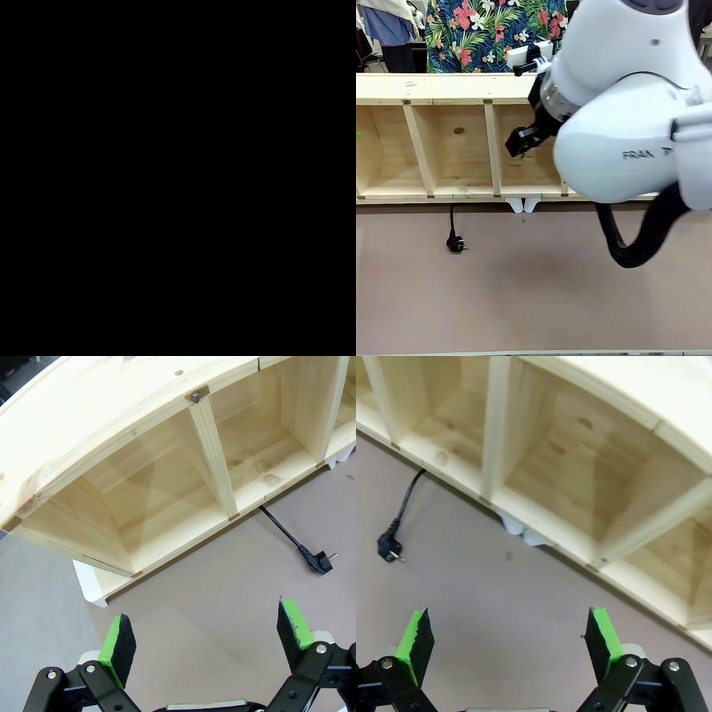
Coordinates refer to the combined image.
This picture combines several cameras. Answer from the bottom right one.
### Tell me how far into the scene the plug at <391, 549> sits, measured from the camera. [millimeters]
Approximately 404 millimeters.

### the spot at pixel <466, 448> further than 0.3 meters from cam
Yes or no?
Yes.

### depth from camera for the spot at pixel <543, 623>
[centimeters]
Approximately 43.7 centimeters.

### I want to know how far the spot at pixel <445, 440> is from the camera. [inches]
Approximately 17.2 inches.

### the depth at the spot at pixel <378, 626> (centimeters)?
Approximately 38.0 centimeters.

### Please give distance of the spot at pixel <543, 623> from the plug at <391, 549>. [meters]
Approximately 0.268 meters.

